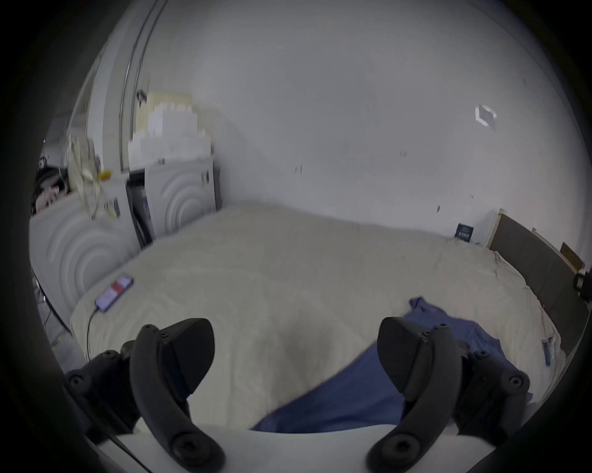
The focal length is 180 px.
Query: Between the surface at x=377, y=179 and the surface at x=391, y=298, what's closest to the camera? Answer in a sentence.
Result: The surface at x=391, y=298 is nearer the lens.
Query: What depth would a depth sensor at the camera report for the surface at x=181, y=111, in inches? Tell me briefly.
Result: Around 28.0 inches.
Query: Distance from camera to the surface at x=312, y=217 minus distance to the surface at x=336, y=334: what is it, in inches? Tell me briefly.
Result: Approximately 26.6 inches.
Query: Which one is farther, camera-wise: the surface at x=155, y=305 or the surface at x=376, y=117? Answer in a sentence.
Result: The surface at x=376, y=117 is deeper.
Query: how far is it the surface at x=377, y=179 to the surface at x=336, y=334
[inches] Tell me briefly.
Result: Around 37.0 inches, point to point.
